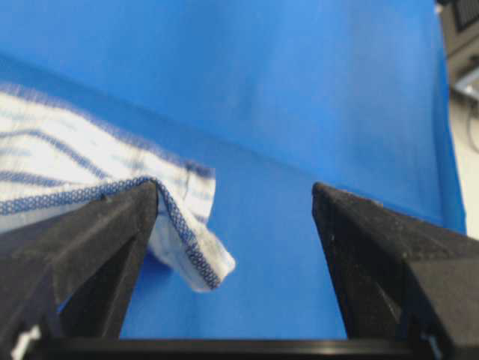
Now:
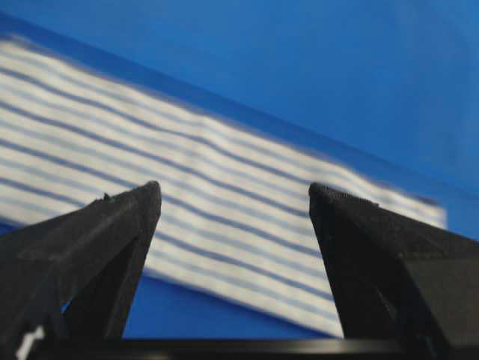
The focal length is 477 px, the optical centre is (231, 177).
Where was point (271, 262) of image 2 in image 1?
out of view
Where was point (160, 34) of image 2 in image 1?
out of view
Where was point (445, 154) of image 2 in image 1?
[245, 114]
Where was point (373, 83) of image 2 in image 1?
[153, 13]
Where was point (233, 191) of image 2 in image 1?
out of view
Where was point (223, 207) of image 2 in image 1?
out of view
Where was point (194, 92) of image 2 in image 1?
out of view
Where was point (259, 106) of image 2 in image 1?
out of view
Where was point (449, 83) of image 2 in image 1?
[259, 23]
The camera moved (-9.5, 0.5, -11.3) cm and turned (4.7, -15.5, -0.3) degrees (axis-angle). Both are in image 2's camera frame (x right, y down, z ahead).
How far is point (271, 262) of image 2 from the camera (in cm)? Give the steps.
Match in image 1: out of view, so can't triangulate
Depth ≈ 33.1 cm
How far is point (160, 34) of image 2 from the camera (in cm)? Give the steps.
Match in image 1: out of view, so can't triangulate
Depth ≈ 40.4 cm
